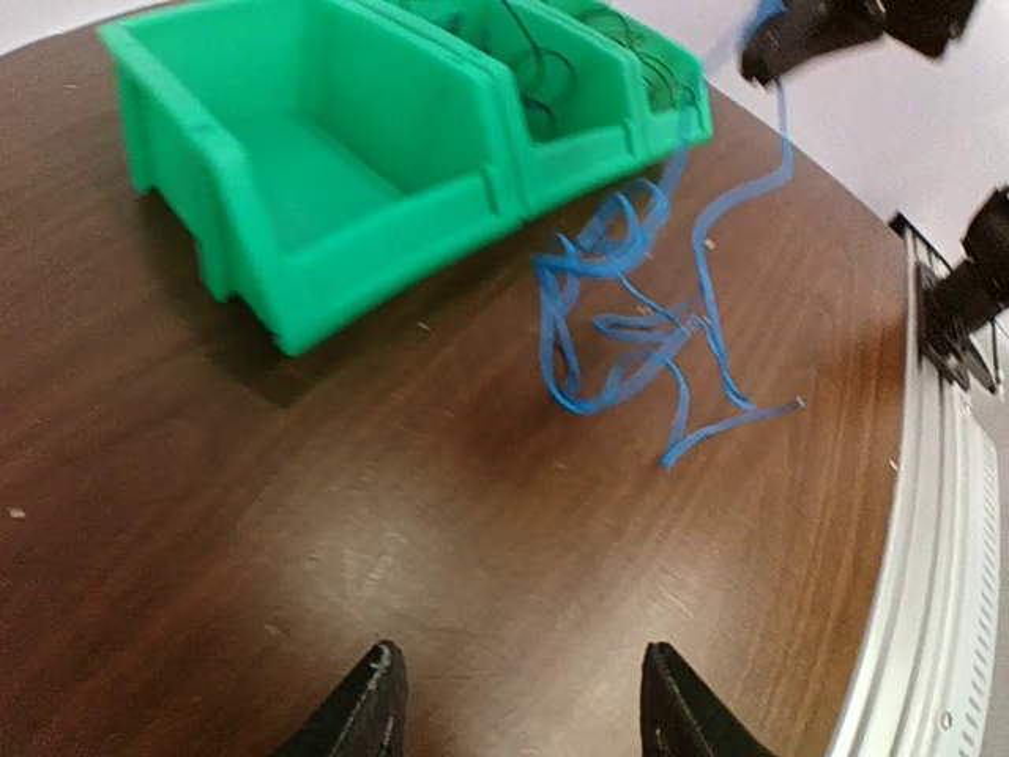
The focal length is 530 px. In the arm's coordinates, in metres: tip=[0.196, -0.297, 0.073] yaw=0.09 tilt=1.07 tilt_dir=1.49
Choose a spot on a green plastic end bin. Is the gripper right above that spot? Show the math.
Green plastic end bin: pixel (327, 150)
Going straight down, the gripper lands at: (459, 688)
Error right in the picture ≈ -0.094 m
Error up in the picture ≈ 0.239 m
Picture right, in the arm's axes = (cos(yaw), sin(yaw)) = (cos(0.09), sin(0.09)) = (0.996, 0.090)
Picture up, in the arm's axes = (-sin(yaw), cos(yaw)) = (-0.090, 0.996)
Move = error right × picture right + error up × picture up = -0.094 × (0.996, 0.090) + 0.239 × (-0.090, 0.996) = (-0.115, 0.230) m
Goal = tip + move = (0.196, -0.297) + (-0.115, 0.230) = (0.081, -0.067) m
Length of the move = √((-0.115)² + 0.230²) = 0.257 m
Lined up (within 0.02 m)? 0.257 ≥ 0.02, so no
